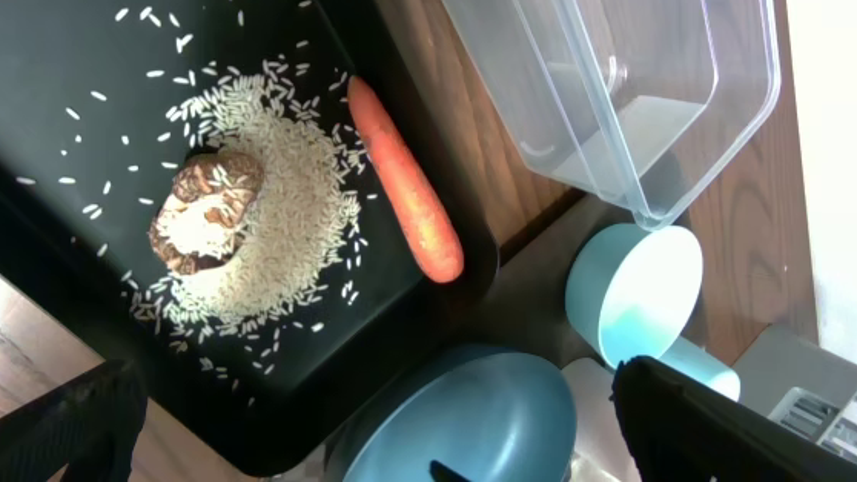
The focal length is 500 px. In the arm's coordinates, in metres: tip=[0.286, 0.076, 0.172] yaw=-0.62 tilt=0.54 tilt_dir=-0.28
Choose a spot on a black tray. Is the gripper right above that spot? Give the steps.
Black tray: at (2, 60)
Where the gripper would land: (212, 193)
Gap right in the picture ≈ -0.072 m
Gap up in the picture ≈ 0.058 m
Picture right, in the arm's axes = (cos(yaw), sin(yaw)) = (cos(-0.62), sin(-0.62)) = (0.814, -0.581)
Picture up, in the arm's axes = (-sin(yaw), cos(yaw)) = (0.581, 0.814)
Move = gap right · picture right + gap up · picture up = -0.072 · (0.814, -0.581) + 0.058 · (0.581, 0.814) = (-0.025, 0.089) m
New position = tip + move = (0.286, 0.076) + (-0.025, 0.089) = (0.261, 0.165) m
Length of the move = √((-0.025)² + 0.089²) = 0.092 m
Lined up (within 0.02 m)? 0.092 ≥ 0.02, so no
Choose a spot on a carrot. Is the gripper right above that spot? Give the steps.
Carrot: at (421, 215)
Where the gripper would land: (212, 193)
Gap right in the picture ≈ 0.115 m
Gap up in the picture ≈ -0.026 m
Picture right, in the arm's axes = (cos(yaw), sin(yaw)) = (cos(-0.62), sin(-0.62)) = (0.814, -0.581)
Picture up, in the arm's axes = (-sin(yaw), cos(yaw)) = (0.581, 0.814)
Move = gap right · picture right + gap up · picture up = 0.115 · (0.814, -0.581) + (-0.026) · (0.581, 0.814) = (0.079, -0.088) m
New position = tip + move = (0.286, 0.076) + (0.079, -0.088) = (0.365, -0.012) m
Length of the move = √(0.079² + (-0.088)²) = 0.118 m
Lined up (within 0.02 m)? 0.118 ≥ 0.02, so no
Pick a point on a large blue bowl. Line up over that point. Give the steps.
Large blue bowl: at (483, 418)
Where the gripper would land: (212, 193)
Gap right in the picture ≈ 0.195 m
Gap up in the picture ≈ -0.212 m
Picture right, in the arm's axes = (cos(yaw), sin(yaw)) = (cos(-0.62), sin(-0.62)) = (0.814, -0.581)
Picture up, in the arm's axes = (-sin(yaw), cos(yaw)) = (0.581, 0.814)
Move = gap right · picture right + gap up · picture up = 0.195 · (0.814, -0.581) + (-0.212) · (0.581, 0.814) = (0.036, -0.286) m
New position = tip + move = (0.286, 0.076) + (0.036, -0.286) = (0.322, -0.210) m
Length of the move = √(0.036² + (-0.286)²) = 0.288 m
Lined up to begin with (within 0.02 m)? 0.288 ≥ 0.02, so no
